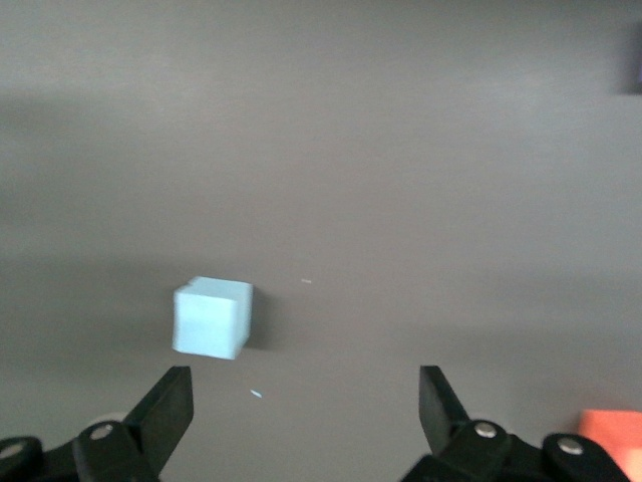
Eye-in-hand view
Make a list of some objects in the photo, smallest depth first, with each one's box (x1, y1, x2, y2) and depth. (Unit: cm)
- light blue cube: [174, 277, 253, 359]; 37.3 cm
- orange cube: [579, 410, 642, 482]; 40.4 cm

